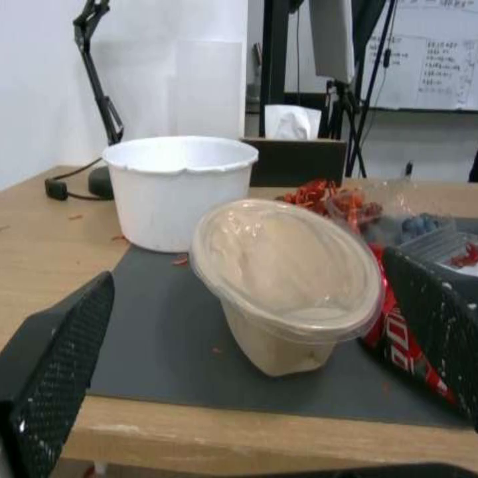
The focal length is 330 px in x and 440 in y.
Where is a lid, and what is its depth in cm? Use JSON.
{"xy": [273, 257], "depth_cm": 31.2}
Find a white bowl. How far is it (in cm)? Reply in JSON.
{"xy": [166, 180], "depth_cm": 38.2}
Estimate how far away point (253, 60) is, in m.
2.60
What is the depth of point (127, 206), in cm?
41.8
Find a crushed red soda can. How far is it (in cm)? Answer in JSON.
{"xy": [390, 339], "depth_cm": 25.2}
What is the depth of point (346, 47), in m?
1.18
